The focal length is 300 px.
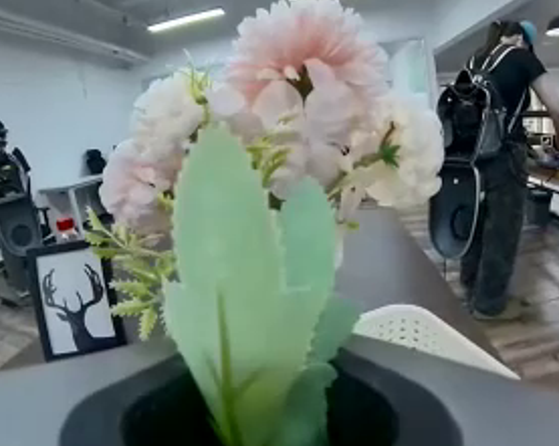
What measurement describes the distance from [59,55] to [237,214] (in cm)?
525.4

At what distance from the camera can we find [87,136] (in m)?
4.131

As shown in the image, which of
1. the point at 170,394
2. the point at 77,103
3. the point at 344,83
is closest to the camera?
the point at 170,394

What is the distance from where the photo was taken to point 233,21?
447.5cm

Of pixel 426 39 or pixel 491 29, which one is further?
pixel 426 39

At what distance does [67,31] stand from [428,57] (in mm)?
5432

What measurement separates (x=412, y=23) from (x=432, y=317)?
5.393 m

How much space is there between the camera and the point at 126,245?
0.388ft

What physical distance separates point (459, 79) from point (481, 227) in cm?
74.5

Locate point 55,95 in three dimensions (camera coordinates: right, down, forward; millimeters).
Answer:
(-3200, -1714, 3490)

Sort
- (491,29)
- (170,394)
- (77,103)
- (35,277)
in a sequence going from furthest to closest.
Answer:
(77,103)
(491,29)
(35,277)
(170,394)

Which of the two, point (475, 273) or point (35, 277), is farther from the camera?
point (475, 273)

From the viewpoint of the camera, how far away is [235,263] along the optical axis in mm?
74

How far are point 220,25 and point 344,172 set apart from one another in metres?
5.660

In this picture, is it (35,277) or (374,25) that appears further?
(374,25)

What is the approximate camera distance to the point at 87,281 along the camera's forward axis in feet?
1.580

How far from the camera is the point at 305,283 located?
8.5 centimetres

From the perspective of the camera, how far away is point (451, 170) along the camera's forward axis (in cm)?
137.2

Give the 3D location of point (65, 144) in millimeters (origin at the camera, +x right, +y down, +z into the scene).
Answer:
(-3082, -1051, 3738)

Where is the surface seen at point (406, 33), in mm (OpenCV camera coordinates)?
(2093, -3006, 4137)

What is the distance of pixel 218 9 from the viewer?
3.612 metres

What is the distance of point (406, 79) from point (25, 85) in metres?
5.663

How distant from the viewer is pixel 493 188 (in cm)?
126.6
